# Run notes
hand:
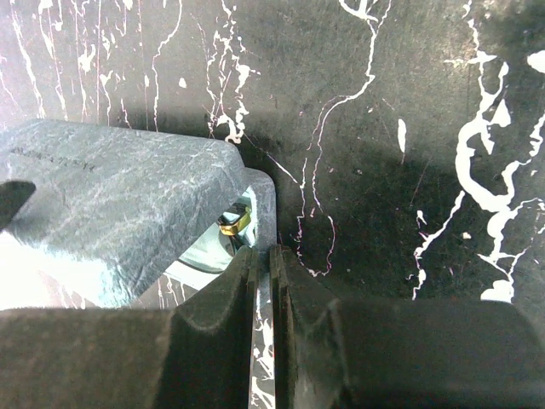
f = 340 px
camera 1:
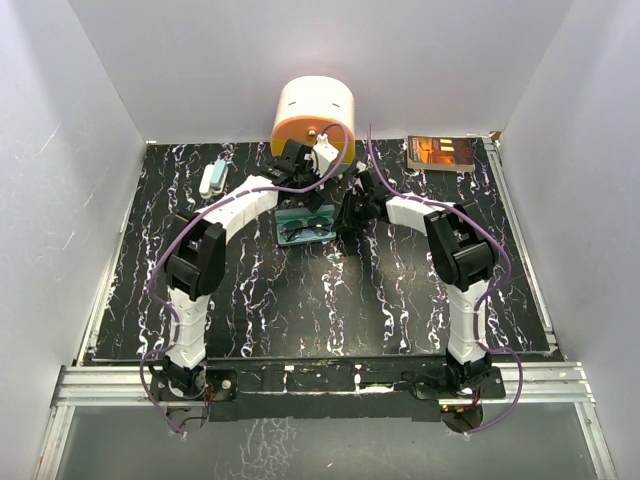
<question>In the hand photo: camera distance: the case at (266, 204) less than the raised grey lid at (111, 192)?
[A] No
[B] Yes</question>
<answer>[A] No</answer>
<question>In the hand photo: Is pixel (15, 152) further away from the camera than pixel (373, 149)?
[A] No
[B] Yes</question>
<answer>[B] Yes</answer>
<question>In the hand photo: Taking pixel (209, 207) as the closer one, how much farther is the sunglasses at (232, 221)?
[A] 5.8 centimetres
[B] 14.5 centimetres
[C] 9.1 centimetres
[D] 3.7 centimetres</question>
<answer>[D] 3.7 centimetres</answer>
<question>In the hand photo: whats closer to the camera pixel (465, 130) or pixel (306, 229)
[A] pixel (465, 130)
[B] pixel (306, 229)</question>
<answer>[A] pixel (465, 130)</answer>
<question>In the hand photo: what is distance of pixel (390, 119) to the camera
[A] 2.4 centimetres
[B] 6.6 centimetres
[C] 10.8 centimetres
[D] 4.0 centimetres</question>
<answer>[C] 10.8 centimetres</answer>
